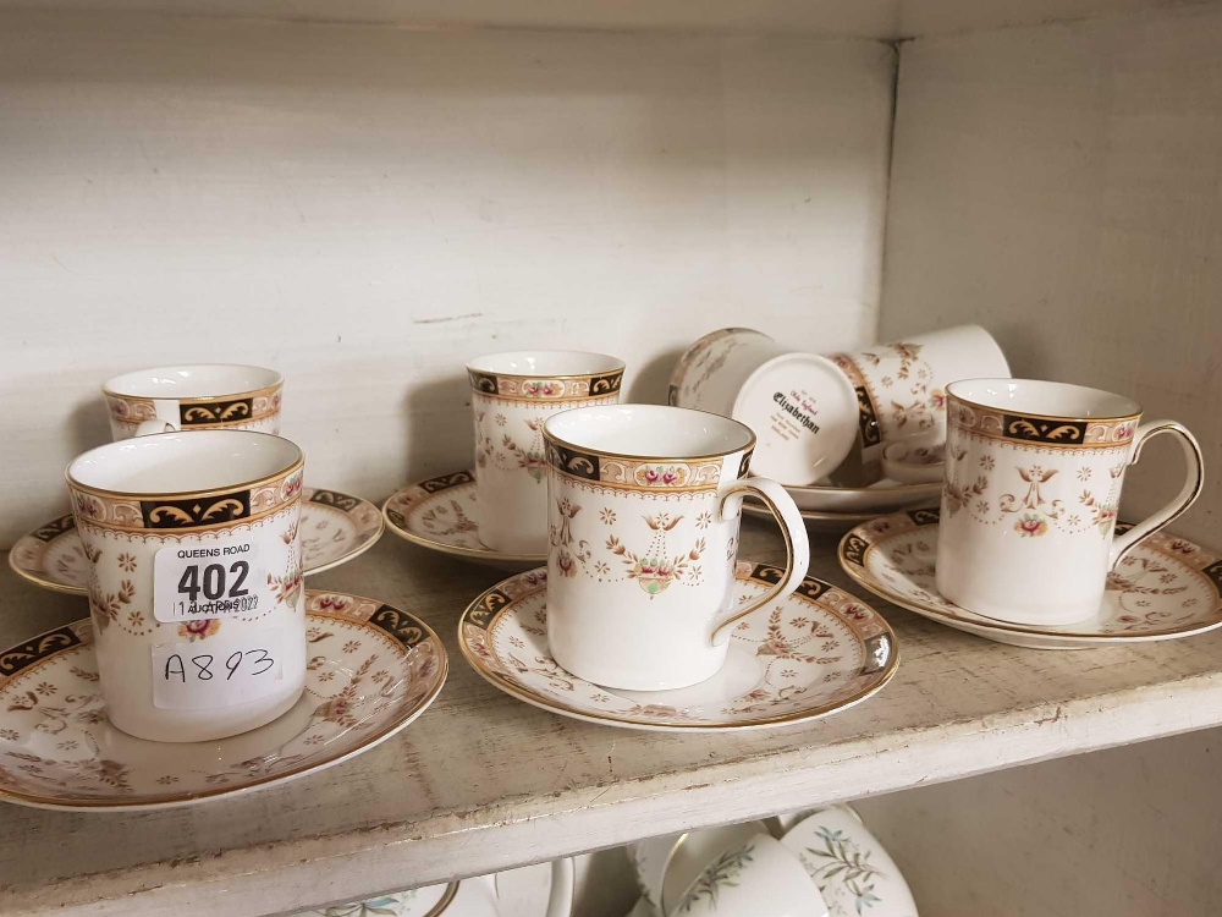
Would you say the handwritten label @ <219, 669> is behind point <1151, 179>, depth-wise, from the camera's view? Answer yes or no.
no
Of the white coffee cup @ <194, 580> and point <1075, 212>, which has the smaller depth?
the white coffee cup @ <194, 580>
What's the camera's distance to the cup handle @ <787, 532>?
~44.3 cm
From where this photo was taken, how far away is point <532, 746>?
~42.4 cm
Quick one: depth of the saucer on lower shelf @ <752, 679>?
~46.3 cm
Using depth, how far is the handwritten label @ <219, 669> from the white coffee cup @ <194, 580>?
~2.8 cm
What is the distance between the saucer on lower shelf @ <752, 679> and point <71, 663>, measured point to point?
~21.1 cm
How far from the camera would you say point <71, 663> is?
~46.1 cm
